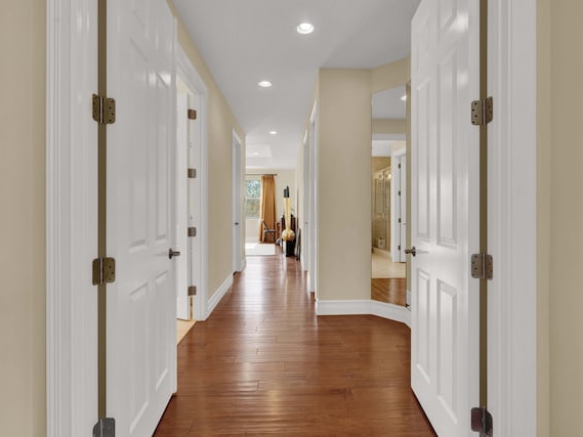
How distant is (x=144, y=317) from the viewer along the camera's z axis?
4.95ft

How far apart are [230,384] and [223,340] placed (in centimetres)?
74

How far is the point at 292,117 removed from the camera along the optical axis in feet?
17.2

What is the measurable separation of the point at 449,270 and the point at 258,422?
1182 millimetres

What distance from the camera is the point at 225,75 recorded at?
364cm

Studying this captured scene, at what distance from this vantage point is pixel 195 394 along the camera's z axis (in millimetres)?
1945

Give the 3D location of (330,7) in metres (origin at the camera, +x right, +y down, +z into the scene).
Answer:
(0.28, -1.49, 2.39)

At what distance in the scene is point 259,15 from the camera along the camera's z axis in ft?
8.16

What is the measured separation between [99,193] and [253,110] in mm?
3999

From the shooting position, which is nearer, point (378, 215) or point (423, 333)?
point (423, 333)

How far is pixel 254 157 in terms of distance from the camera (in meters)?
9.12

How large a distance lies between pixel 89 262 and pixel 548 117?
1.58 m

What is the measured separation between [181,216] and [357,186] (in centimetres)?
175

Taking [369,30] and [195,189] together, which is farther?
[195,189]

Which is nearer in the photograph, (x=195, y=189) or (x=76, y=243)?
(x=76, y=243)

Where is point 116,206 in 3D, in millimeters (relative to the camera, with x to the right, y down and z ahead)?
(-622, -44, 1210)

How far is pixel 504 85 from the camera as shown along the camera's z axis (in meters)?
1.10

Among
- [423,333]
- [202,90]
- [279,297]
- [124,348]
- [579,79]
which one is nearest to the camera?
[579,79]

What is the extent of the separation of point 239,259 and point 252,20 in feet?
13.6

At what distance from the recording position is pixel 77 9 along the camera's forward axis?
105cm

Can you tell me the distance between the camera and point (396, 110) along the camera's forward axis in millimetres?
3515

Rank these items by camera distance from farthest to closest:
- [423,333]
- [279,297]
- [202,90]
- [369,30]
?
[279,297]
[202,90]
[369,30]
[423,333]

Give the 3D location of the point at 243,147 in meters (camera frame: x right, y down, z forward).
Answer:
(-0.88, -1.30, 6.22)
